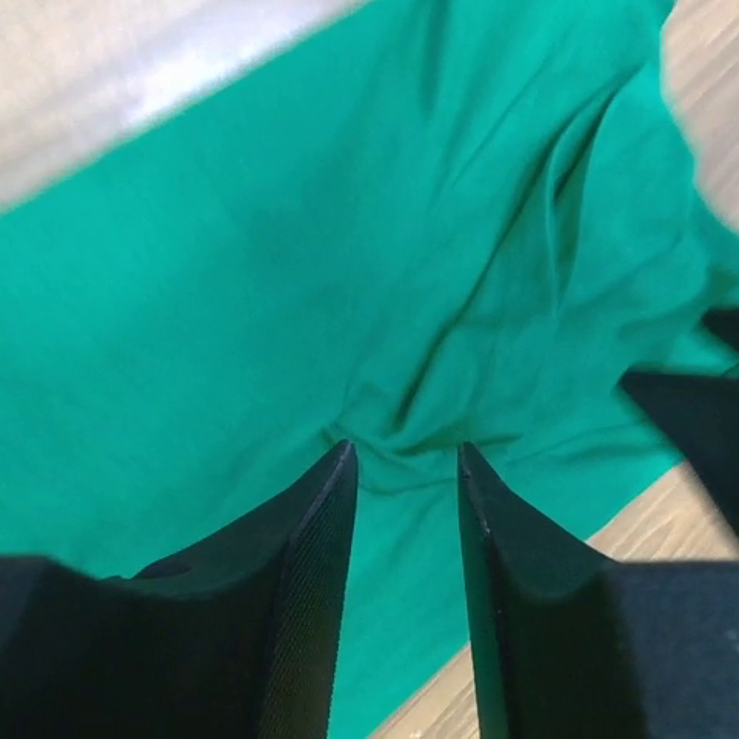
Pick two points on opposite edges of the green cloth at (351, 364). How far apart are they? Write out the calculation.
True span ≈ 18.5 cm
Endpoints: (201, 101), (458, 552)
Apparent span = √((458 - 201)² + (552 - 101)²) = 519 px
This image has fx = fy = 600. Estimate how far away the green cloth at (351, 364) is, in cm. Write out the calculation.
Distance from the camera = focal length · true span / apparent span = 600 · 18.5 / 519 = 21.4 cm
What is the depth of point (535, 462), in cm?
25.6
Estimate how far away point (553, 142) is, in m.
0.219
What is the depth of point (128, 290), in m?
0.175
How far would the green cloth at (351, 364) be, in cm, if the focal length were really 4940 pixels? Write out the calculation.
Distance from the camera = focal length · true span / apparent span = 4940 · 18.5 / 519 = 176.1 cm
